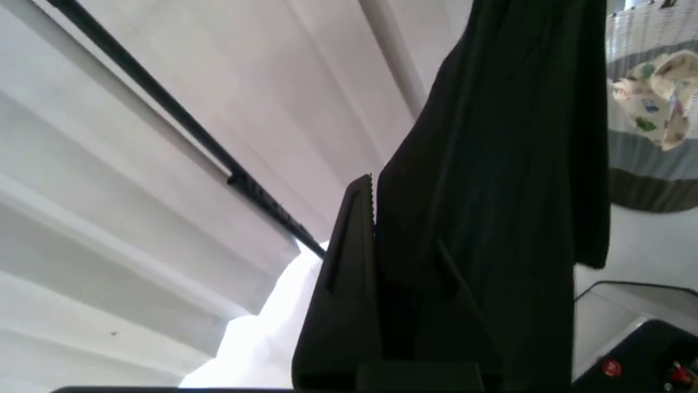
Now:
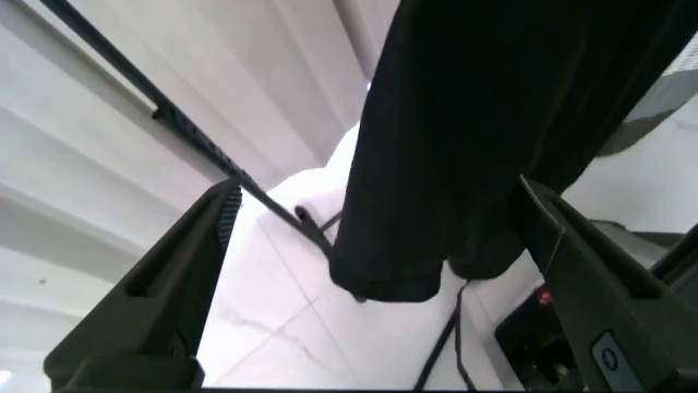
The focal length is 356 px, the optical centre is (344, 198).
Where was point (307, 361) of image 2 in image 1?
out of view
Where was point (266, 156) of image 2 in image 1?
[320, 205]
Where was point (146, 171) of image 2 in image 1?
[212, 219]
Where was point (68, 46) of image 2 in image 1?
[158, 114]
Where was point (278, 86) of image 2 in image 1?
[333, 141]
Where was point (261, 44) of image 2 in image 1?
[319, 105]
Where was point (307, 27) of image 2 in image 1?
[361, 89]
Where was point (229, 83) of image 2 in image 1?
[289, 140]
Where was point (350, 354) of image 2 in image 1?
out of view
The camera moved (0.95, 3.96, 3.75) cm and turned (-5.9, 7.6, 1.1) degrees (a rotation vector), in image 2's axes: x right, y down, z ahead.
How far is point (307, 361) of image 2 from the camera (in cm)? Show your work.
In image 1: out of view, so can't triangulate
Estimated depth ≈ 99.7 cm
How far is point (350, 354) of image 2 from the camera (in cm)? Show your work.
In image 1: out of view, so can't triangulate
Estimated depth ≈ 97.7 cm
